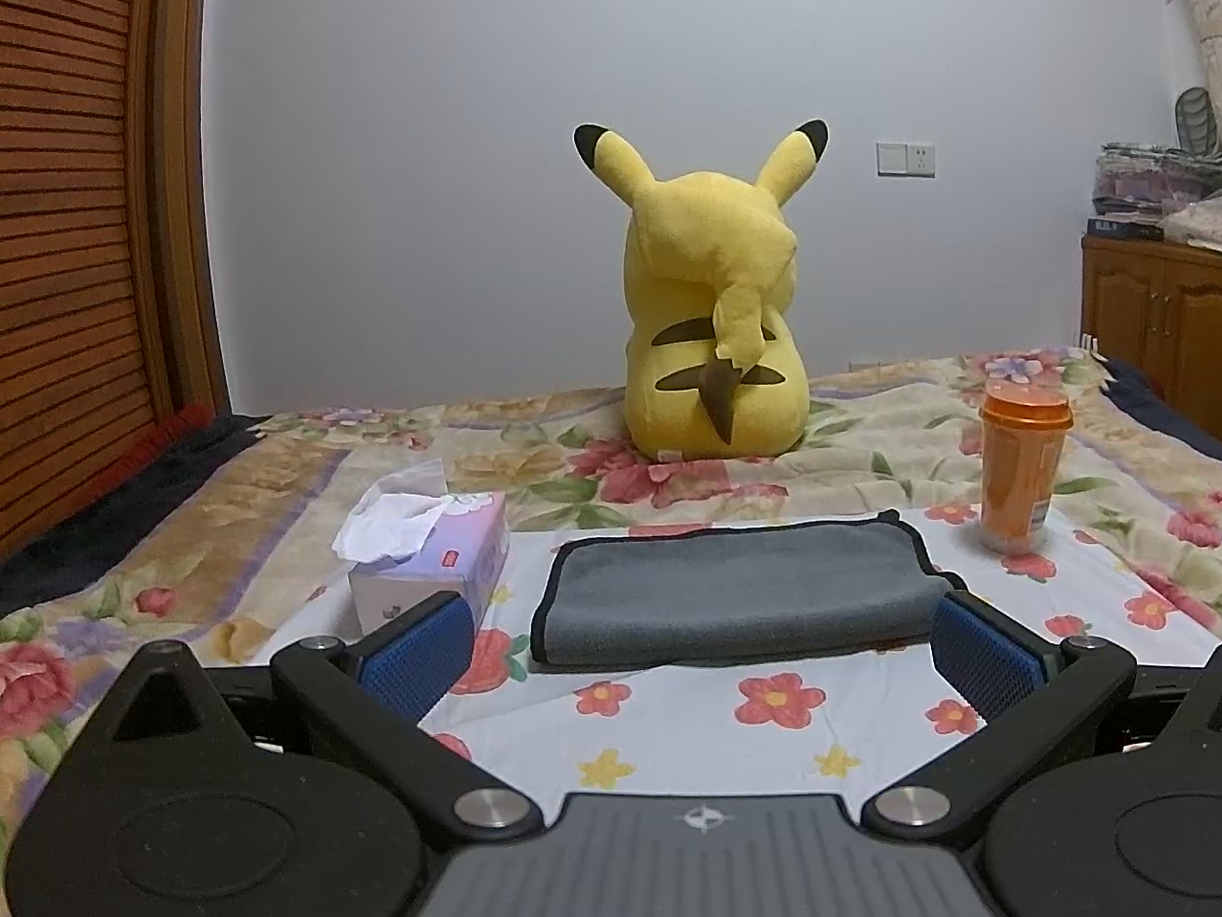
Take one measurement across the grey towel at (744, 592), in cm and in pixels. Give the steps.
Actual span ≈ 29.3 cm
Edges: (536, 611), (953, 575)
Apparent span = √((953 - 536)² + (611 - 575)²) = 419 px
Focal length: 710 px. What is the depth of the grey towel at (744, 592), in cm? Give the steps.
Depth = focal length × actual span / apparent span = 710 × 29.3 / 419 = 49.6 cm
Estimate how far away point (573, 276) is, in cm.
176.9
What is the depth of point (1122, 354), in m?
1.748
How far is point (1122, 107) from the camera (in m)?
1.749
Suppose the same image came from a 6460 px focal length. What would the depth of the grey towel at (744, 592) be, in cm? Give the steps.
Depth = focal length × actual span / apparent span = 6460 × 29.3 / 419 = 451.7 cm
